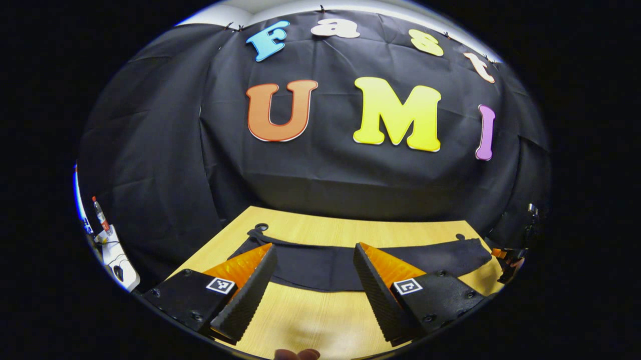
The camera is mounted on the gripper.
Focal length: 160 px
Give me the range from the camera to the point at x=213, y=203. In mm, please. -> 730
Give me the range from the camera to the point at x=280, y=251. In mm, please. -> 423
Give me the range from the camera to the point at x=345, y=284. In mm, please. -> 303
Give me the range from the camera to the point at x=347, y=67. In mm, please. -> 456
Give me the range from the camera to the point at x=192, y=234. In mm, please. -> 627
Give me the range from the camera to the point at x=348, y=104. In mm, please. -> 510
